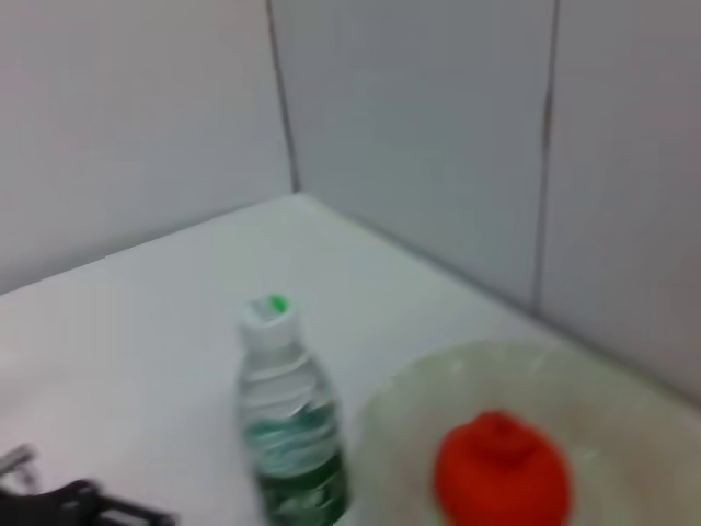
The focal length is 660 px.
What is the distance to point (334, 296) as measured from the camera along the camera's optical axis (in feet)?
2.244

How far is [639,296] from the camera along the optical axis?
0.529 meters

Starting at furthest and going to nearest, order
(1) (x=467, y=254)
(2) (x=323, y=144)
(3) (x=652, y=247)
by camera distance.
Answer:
(2) (x=323, y=144) → (1) (x=467, y=254) → (3) (x=652, y=247)

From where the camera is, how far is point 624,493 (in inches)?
16.94

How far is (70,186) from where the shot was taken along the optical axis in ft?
2.491

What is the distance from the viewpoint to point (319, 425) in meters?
0.372

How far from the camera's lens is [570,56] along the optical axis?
490mm

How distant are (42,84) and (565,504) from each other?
2.088ft

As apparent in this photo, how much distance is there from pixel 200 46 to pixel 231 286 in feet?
0.937

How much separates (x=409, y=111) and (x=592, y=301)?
25.4 centimetres

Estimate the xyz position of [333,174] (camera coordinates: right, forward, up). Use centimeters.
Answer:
(-3.0, 82.8, 11.2)

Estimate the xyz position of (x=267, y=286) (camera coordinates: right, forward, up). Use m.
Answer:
(-0.097, 0.712, -0.024)

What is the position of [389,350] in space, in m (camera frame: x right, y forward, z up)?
(0.029, 0.601, -0.078)

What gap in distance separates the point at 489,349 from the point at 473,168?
19.1cm

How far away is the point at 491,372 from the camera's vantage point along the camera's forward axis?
1.641 ft

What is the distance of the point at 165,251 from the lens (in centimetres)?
79.9

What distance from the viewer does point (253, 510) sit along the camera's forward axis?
0.463 meters

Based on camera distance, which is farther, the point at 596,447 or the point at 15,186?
the point at 15,186

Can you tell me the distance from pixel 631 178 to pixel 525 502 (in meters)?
0.248

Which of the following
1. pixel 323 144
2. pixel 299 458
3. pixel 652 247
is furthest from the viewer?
pixel 323 144

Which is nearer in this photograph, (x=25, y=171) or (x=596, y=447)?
(x=596, y=447)

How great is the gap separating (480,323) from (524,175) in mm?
144
